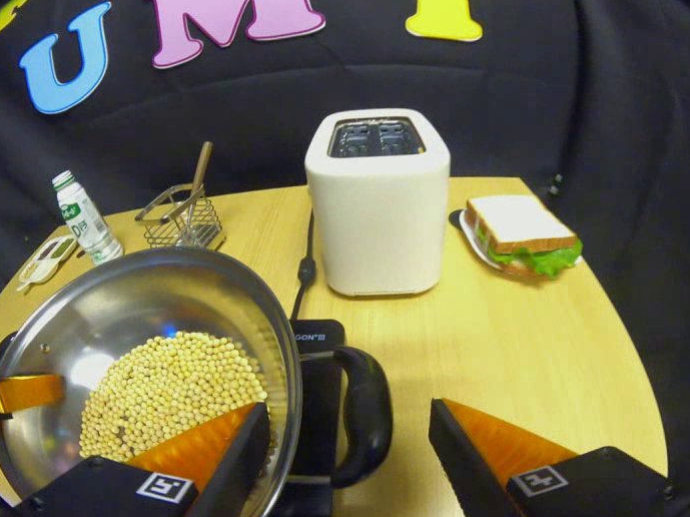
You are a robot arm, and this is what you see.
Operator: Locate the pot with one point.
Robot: [143, 312]
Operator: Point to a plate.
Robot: [475, 243]
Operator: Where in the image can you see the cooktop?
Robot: [315, 337]
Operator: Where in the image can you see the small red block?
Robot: No small red block in view, so I can't say.
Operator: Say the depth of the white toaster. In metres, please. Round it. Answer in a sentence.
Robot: The depth of the white toaster is 0.26 meters.
